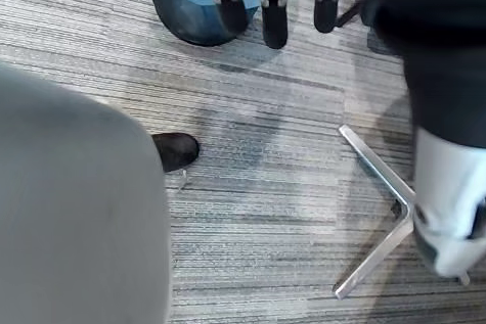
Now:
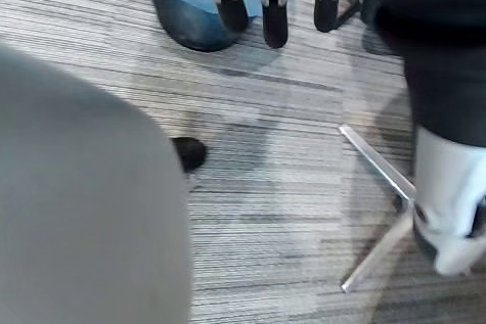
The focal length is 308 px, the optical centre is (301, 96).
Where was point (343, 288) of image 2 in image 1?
[335, 294]
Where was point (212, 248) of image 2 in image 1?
[201, 248]
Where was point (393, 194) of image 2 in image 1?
[392, 199]
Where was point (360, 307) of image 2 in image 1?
[352, 313]
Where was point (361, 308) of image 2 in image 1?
[353, 314]
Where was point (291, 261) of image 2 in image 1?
[282, 263]
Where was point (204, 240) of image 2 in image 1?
[193, 239]
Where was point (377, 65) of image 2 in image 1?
[380, 65]
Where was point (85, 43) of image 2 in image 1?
[82, 34]
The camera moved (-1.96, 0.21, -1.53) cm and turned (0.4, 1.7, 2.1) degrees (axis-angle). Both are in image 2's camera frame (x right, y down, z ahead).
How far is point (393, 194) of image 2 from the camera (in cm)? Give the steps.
Same point in image 1: (392, 199)
Lens distortion: small
Corrected for the turn = (392, 199) rotated by (-0.4, -1.7, -2.1) degrees = (386, 197)
Parallax in x = 386 - 393 = -7 px, too small to triangulate
Estimated depth ≈ 66.0 cm
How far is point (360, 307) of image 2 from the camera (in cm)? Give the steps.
Same point in image 1: (352, 313)
Lens distortion: small
Corrected for the turn = (352, 313) rotated by (-0.4, -1.7, -2.1) degrees = (351, 313)
Parallax in x = 351 - 360 = -9 px, too small to triangulate
Estimated depth ≈ 59.0 cm
